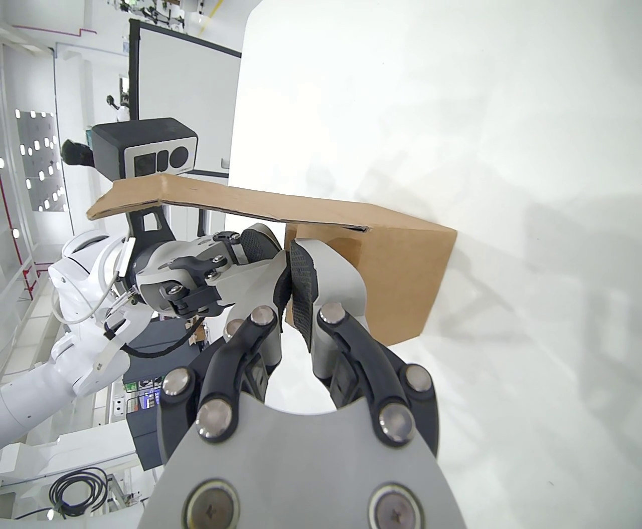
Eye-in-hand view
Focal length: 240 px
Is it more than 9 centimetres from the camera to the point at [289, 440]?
no

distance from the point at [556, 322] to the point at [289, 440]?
13.8 centimetres

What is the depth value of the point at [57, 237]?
482.3 centimetres

